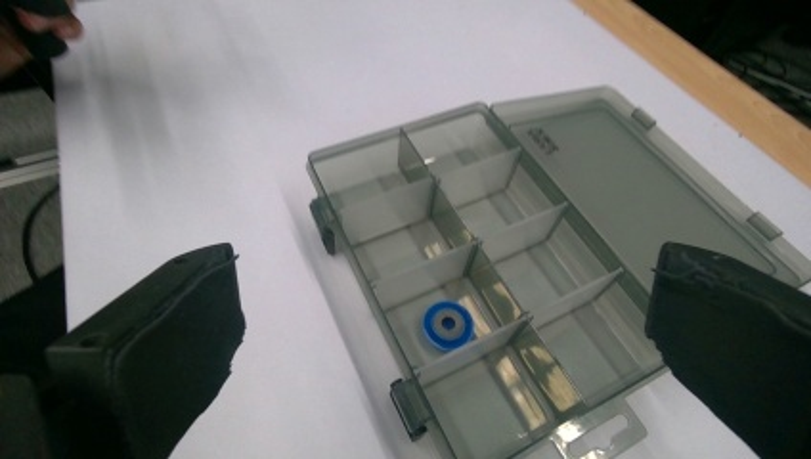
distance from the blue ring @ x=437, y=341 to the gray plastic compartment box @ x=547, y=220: 99 millimeters
